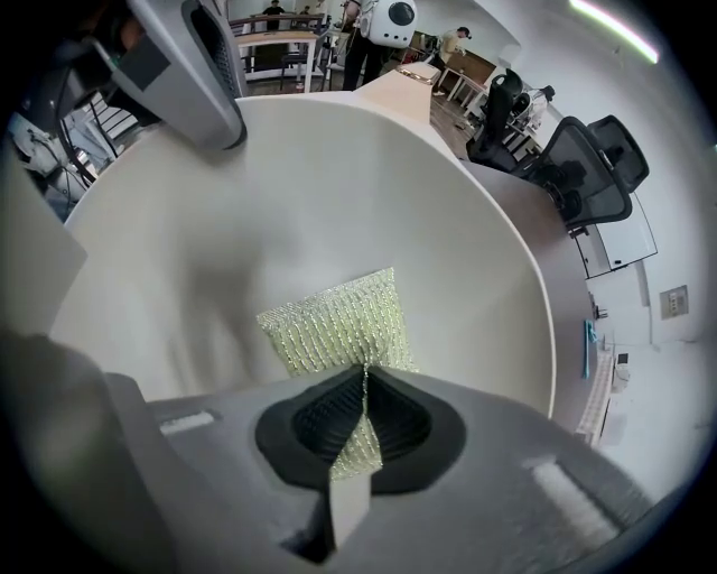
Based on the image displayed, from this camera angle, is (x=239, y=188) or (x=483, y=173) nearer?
(x=239, y=188)

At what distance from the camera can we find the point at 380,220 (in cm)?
10.6

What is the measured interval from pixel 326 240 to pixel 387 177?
0.06 m

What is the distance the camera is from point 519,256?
2.78 inches

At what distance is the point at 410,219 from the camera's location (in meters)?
0.10

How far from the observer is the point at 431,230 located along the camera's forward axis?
0.306 ft

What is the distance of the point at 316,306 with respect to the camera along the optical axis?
12.0cm

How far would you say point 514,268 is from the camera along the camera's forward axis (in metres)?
0.07

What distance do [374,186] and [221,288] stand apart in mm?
131

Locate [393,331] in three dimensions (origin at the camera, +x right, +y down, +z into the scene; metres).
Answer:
(0.024, 0.037, 0.124)

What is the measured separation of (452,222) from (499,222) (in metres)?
0.03

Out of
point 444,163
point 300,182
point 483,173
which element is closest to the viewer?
point 444,163

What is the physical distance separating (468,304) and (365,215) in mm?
86

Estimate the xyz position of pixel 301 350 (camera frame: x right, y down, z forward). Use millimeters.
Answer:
(-44, 50, 115)

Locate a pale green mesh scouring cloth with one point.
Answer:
(335,318)

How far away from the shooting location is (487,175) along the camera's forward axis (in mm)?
267

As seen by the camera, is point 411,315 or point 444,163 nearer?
point 444,163

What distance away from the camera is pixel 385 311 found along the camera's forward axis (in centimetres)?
12.4
